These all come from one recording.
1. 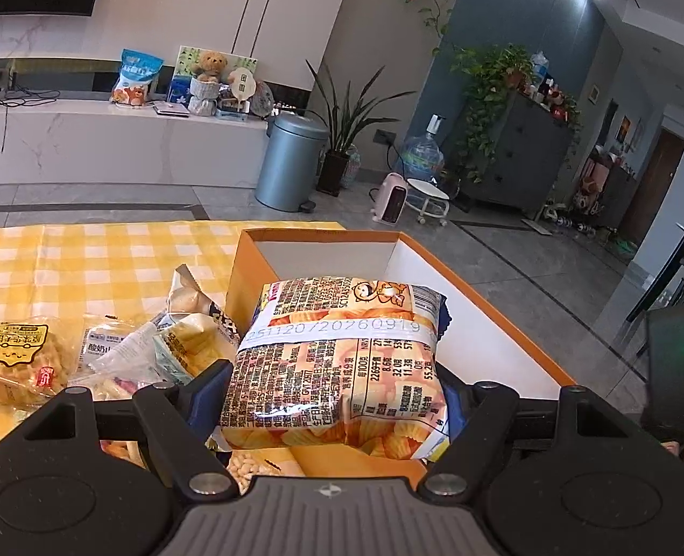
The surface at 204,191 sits 1.6 m from the camera.
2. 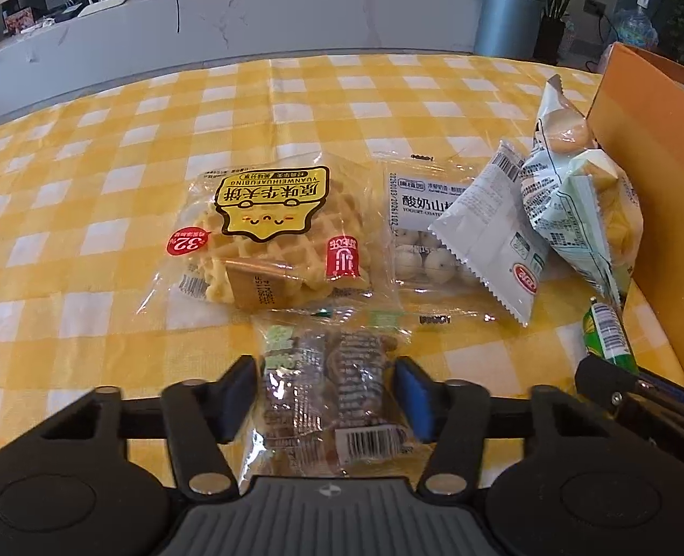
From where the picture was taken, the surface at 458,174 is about 0.2 m away.
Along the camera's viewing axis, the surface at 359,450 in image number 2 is 0.1 m out.
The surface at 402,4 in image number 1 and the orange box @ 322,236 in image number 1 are 2.0 m apart.
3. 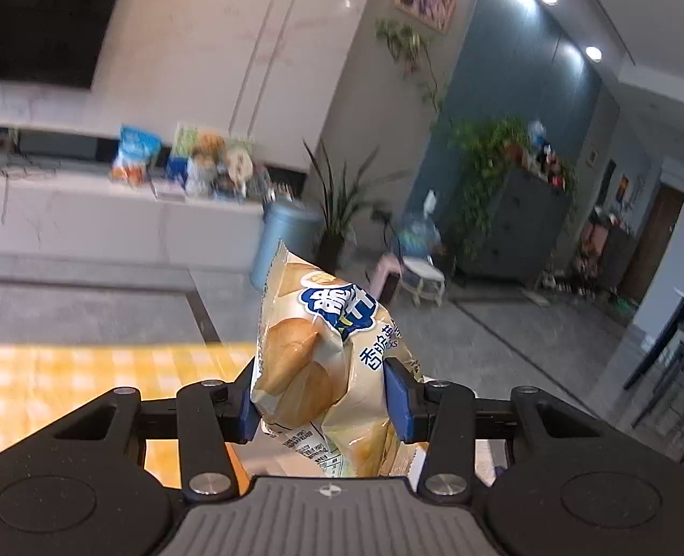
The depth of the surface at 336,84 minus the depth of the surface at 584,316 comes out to -1.2 m.
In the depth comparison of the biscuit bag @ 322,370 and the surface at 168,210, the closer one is the biscuit bag @ 322,370.
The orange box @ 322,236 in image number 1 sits 0.4 m from the camera.
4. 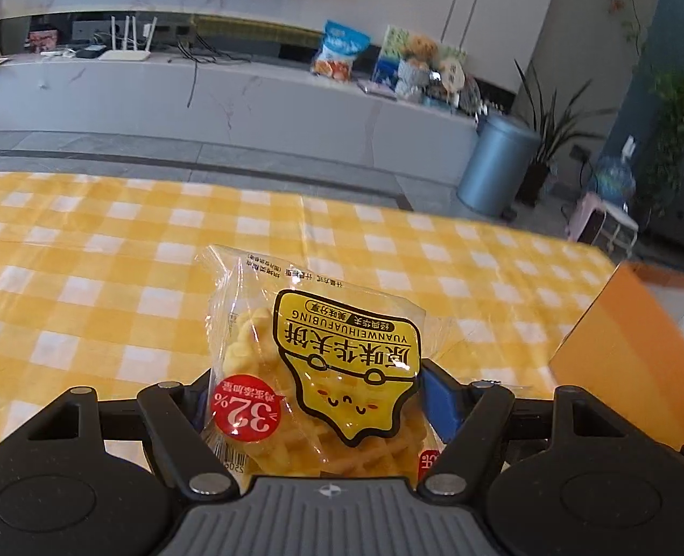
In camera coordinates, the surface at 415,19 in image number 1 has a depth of 1.9 m.
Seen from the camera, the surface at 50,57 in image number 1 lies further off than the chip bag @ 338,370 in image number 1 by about 1.0 m.
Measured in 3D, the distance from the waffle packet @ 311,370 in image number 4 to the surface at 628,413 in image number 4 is 0.2 m.
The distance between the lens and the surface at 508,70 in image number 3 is 2.3 m.
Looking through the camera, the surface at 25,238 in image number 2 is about 0.2 m away.
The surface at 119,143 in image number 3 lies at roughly 1.4 m from the camera.
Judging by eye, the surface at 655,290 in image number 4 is 0.3 m from the camera.
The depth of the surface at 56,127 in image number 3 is 1.3 m.
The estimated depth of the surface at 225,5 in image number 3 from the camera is 1.4 m.
